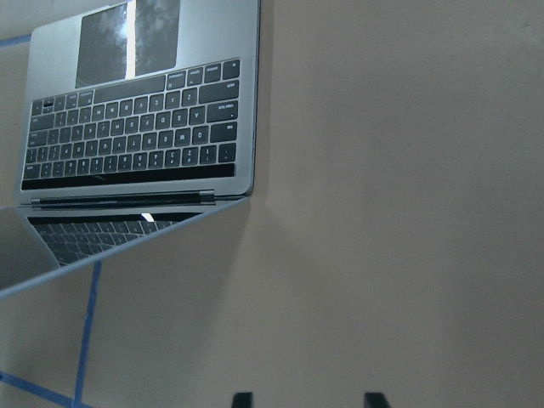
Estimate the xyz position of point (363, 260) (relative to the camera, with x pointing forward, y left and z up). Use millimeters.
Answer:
(278, -64, -41)

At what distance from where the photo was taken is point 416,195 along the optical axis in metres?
0.27

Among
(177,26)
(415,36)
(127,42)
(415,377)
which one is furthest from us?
(127,42)

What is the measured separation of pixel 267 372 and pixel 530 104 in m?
0.26

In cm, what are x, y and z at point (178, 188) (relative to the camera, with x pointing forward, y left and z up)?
(34.6, 8.4, 1.3)

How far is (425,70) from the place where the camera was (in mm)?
279

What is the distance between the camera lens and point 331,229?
29.1cm

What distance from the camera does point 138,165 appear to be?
36.9cm

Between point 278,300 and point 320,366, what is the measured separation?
55mm

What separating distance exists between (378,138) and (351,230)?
7.0cm

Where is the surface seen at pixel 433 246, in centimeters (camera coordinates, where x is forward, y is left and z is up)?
(26.0, -10.6, -2.9)

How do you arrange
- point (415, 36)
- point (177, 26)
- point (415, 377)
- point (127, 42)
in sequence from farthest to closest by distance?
point (127, 42) > point (177, 26) > point (415, 36) > point (415, 377)

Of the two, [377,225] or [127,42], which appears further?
[127,42]

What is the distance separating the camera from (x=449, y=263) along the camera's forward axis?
0.837ft

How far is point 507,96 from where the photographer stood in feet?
0.83

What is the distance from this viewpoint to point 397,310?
0.26 m

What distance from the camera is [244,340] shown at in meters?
0.31

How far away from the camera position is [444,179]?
0.864 ft

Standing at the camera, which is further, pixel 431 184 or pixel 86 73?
pixel 86 73

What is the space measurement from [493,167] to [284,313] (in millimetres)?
176

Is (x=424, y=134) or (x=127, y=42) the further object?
(x=127, y=42)

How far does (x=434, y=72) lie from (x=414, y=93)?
0.062 feet

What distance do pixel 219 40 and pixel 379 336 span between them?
277mm
